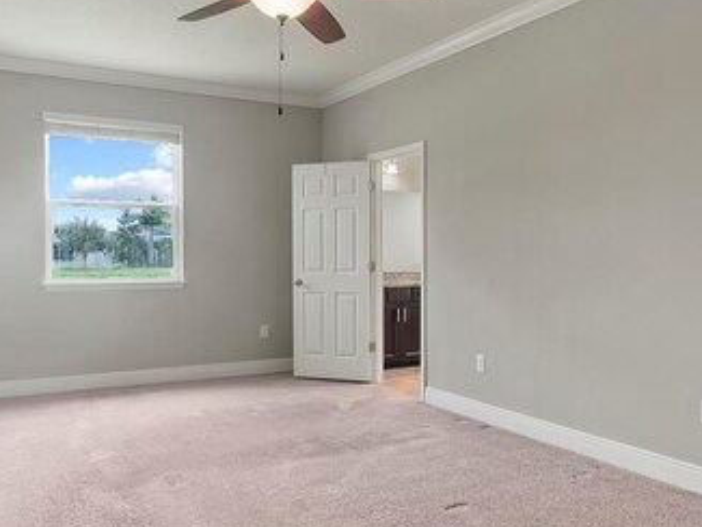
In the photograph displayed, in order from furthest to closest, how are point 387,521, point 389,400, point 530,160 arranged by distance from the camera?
1. point 389,400
2. point 530,160
3. point 387,521

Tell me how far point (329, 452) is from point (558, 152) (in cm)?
227

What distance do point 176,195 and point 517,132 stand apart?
10.9 ft

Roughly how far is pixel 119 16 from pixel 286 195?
273 cm

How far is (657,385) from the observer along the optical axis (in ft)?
11.8

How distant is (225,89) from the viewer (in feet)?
21.2

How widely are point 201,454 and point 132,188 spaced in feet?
9.76

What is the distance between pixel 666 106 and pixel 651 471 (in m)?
1.89

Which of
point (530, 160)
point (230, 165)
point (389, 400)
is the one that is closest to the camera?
point (530, 160)

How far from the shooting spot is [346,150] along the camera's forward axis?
21.6ft

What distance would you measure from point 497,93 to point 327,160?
8.62 ft

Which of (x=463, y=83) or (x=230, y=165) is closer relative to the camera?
(x=463, y=83)

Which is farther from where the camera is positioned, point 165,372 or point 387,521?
point 165,372

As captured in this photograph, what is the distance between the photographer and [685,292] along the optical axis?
3437 mm

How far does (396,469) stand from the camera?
3804 millimetres

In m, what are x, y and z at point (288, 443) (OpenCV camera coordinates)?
(-0.38, 1.09, 4.30)

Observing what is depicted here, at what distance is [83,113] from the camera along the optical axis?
5901 millimetres

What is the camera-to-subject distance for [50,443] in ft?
14.2

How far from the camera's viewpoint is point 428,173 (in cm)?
541

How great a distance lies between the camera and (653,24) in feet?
11.6

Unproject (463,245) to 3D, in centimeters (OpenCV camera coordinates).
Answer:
(82, -14, 506)

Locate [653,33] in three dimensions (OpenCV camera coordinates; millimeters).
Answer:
(1592, -1215, 3545)

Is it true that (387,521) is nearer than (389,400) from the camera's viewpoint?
Yes
